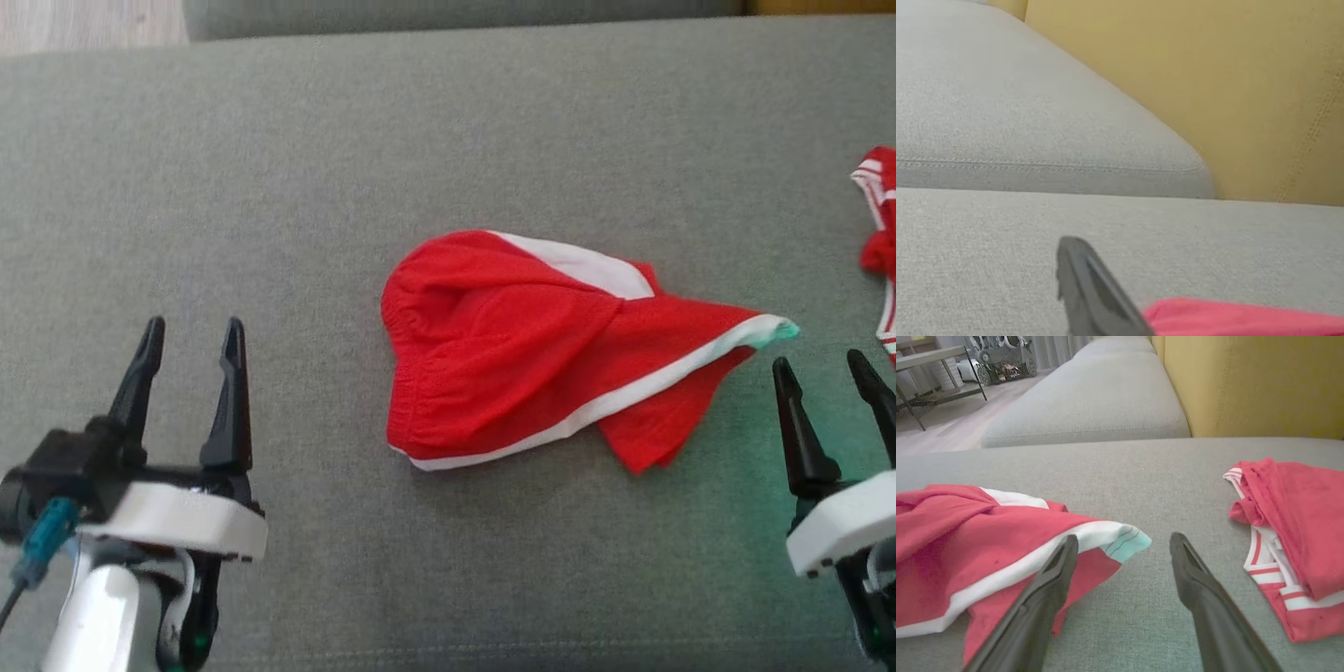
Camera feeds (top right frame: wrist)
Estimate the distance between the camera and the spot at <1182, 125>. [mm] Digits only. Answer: 895
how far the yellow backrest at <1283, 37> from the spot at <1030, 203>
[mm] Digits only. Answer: 448
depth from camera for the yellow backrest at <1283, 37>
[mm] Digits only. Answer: 748
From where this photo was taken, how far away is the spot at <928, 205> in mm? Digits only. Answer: 393
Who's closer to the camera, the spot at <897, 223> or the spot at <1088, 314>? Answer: spot at <1088, 314>
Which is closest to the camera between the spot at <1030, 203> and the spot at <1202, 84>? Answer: spot at <1030, 203>
